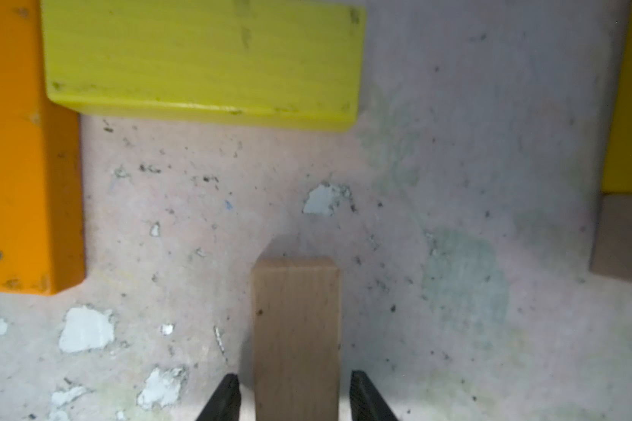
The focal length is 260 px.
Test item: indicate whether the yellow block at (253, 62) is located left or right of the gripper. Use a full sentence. Aligning the TCP with the yellow block at (253, 62) requires a shift to the left.
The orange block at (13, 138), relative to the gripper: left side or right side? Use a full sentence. Compared with the jaws, the orange block at (13, 138) is off to the left.
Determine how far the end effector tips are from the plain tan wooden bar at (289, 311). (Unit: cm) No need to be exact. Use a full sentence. The straight-line distance between the gripper tips and the plain tan wooden bar at (289, 311) is 3 cm.
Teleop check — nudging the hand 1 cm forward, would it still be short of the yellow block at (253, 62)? yep
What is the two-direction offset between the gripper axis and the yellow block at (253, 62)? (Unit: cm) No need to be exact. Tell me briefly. It's 1 cm left and 10 cm up.
